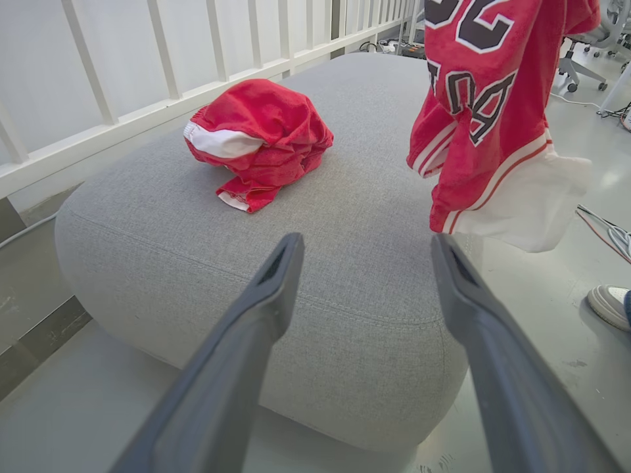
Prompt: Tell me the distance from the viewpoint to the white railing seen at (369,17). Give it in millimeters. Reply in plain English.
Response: From the viewpoint of this photo, the white railing seen at (369,17) is 1972mm away.

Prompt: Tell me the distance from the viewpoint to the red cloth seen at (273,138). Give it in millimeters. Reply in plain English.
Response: From the viewpoint of this photo, the red cloth seen at (273,138) is 328mm away.

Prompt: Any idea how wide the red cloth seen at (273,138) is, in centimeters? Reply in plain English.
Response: The width across the red cloth seen at (273,138) works out to 11.2cm.

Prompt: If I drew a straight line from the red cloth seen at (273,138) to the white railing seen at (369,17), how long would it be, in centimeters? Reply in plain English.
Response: The straight-line distance between the red cloth seen at (273,138) and the white railing seen at (369,17) is 204.5cm.

